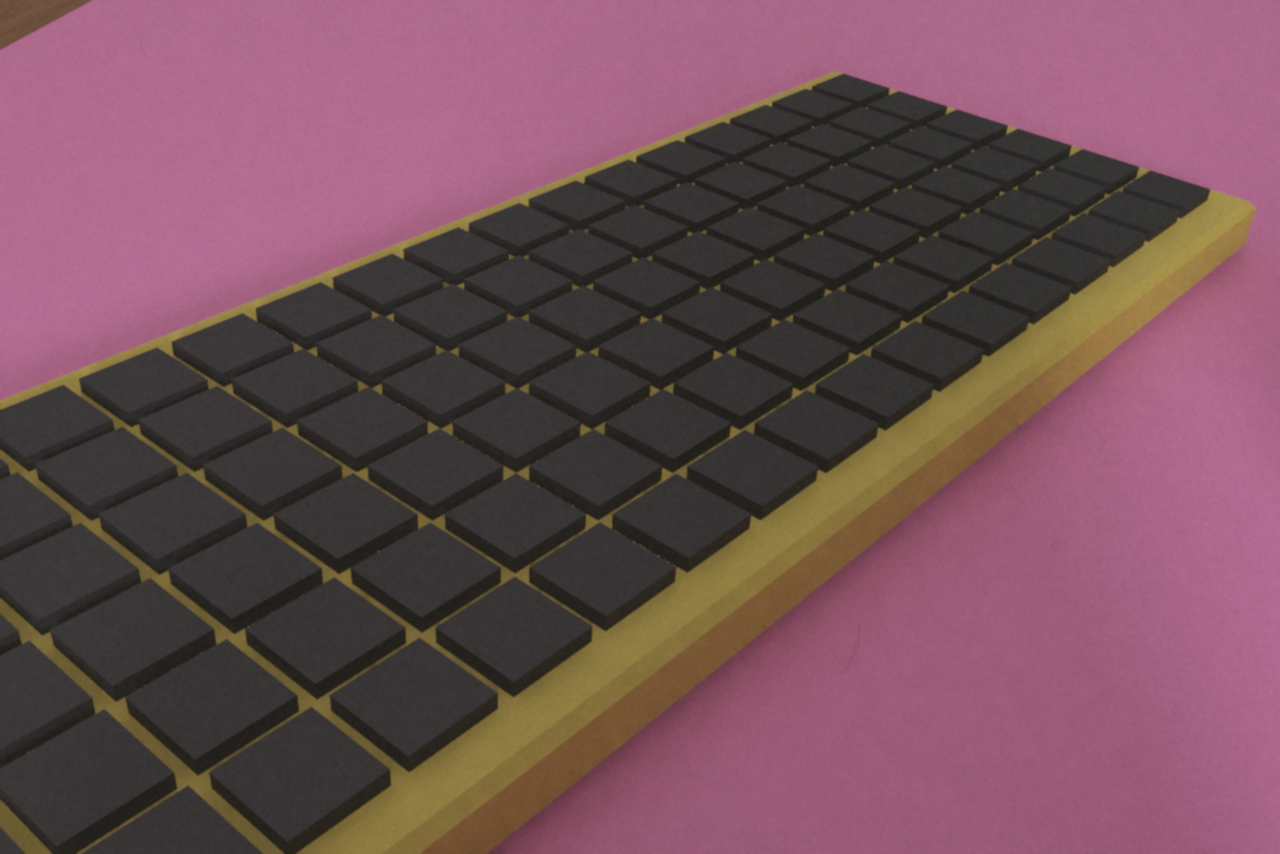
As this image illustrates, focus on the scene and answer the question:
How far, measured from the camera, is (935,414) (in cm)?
26.1

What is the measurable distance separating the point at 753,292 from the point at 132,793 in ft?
0.54

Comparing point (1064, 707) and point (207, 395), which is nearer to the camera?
point (1064, 707)

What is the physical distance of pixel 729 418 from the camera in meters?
0.25

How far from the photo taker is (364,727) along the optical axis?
185mm

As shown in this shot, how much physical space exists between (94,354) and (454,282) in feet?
0.25

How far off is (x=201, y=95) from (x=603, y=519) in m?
0.25

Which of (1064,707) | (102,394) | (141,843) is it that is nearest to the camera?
(141,843)

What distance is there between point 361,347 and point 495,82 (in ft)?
0.64

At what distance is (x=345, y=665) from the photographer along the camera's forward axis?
7.61 inches

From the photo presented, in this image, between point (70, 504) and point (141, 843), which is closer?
point (141, 843)

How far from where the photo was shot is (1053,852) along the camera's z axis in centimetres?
19.4

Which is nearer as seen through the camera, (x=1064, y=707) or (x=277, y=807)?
(x=277, y=807)

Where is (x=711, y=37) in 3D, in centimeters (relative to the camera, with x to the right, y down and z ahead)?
(2.5, -13.5, 48.4)

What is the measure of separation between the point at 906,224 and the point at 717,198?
1.76 inches

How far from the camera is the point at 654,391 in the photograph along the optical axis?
26.3 cm

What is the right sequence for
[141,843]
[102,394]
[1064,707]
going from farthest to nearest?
[102,394] → [1064,707] → [141,843]

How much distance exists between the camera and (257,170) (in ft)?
1.22

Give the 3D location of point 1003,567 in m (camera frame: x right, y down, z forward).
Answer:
(0.064, 0.025, 0.246)

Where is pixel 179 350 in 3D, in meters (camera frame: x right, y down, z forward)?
(-0.087, -0.014, 0.262)

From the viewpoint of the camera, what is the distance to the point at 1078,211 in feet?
1.11

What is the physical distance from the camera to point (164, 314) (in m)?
0.30

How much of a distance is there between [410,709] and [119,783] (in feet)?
0.12
